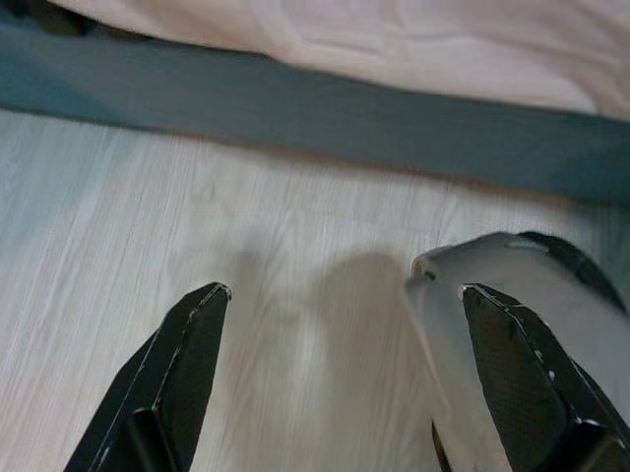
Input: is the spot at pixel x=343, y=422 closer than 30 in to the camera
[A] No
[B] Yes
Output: B
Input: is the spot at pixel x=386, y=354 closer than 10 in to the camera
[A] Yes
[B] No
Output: B
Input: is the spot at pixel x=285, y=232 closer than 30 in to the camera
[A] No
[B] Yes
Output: B
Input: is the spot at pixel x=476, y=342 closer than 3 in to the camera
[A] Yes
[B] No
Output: B
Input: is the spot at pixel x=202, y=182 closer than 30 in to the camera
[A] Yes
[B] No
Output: A
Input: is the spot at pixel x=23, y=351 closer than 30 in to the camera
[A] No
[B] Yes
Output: B
